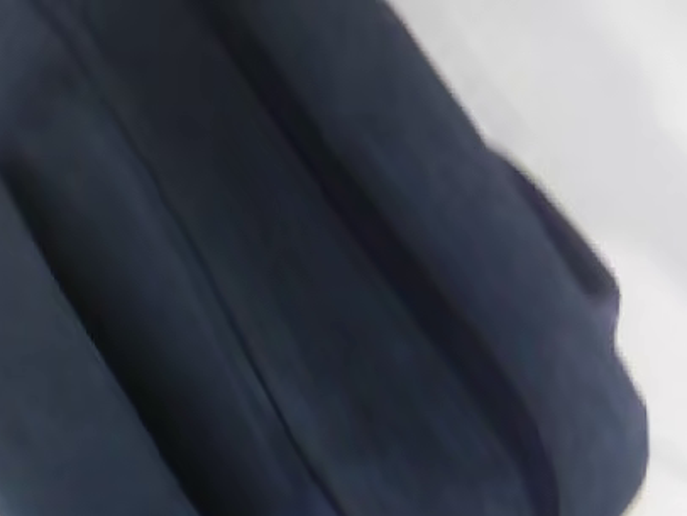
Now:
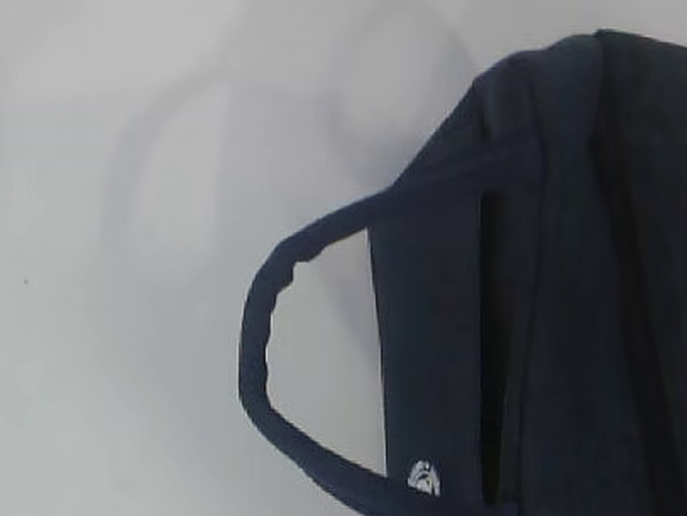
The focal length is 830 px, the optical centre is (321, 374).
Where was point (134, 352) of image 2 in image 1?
out of view
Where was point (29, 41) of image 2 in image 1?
out of view
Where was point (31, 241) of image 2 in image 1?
out of view
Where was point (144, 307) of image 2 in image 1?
out of view
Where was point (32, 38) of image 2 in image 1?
out of view
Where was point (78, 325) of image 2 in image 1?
out of view
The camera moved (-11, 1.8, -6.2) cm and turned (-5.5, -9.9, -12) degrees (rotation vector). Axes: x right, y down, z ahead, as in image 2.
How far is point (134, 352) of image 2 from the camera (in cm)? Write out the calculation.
Same point in image 1: out of view, so can't triangulate
Depth ≈ 46.0 cm
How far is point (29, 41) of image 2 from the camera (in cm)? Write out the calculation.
Same point in image 1: out of view, so can't triangulate
Depth ≈ 47.7 cm
